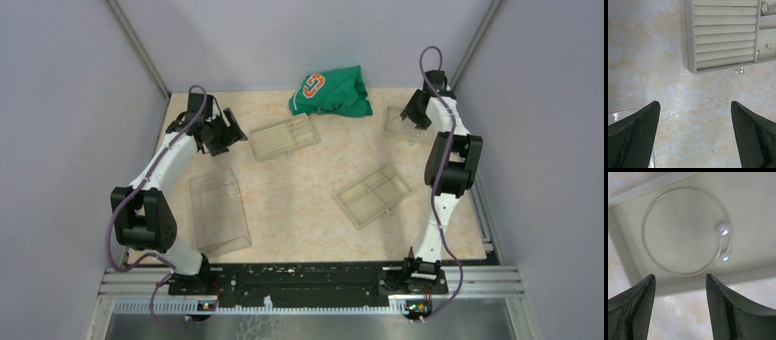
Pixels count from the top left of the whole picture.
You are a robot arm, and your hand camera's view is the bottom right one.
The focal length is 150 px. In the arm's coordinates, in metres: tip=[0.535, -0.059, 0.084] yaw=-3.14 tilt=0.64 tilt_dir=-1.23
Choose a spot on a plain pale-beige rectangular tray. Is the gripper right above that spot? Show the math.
Plain pale-beige rectangular tray: pixel (775, 215)
Spot straight below the gripper: (691, 260)
Gap right in the image: about 0.092 m
Gap up in the image: about 0.058 m
Image right, in the arm's axes = (cos(yaw), sin(yaw)) = (cos(-3.14), sin(-3.14)) = (-1.000, -0.002)
Image up, in the arm's axes = (-sin(yaw), cos(yaw)) = (0.002, -1.000)
Move = gap right * image right + gap up * image up = 0.092 * (-1.000, -0.002) + 0.058 * (0.002, -1.000) = (-0.092, -0.058) m
New position = tip + move = (0.535, -0.059) + (-0.092, -0.058) = (0.443, -0.117) m
Distance to move = sqrt((-0.092)^2 + (-0.058)^2) = 0.109 m
Lined up (within 0.02 m)? 0.109 >= 0.02, so no
